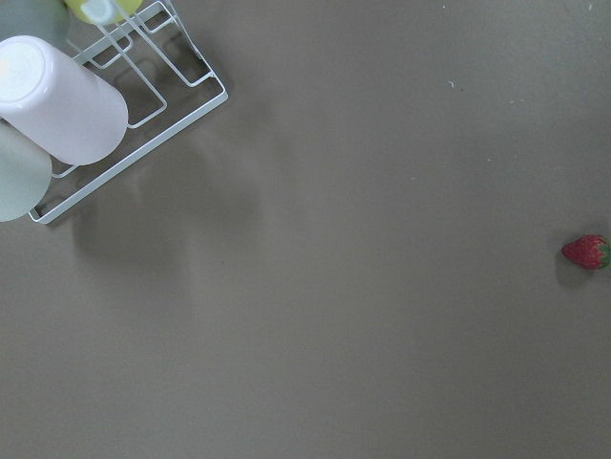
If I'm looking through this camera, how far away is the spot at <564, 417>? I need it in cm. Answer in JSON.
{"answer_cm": 37.8}
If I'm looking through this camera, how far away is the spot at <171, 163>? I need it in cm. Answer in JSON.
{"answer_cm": 44.7}
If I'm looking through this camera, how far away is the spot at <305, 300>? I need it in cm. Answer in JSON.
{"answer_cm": 41.2}
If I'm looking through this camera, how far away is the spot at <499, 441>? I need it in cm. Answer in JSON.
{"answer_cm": 37.8}
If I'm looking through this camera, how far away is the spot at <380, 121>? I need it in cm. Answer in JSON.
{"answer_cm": 44.0}
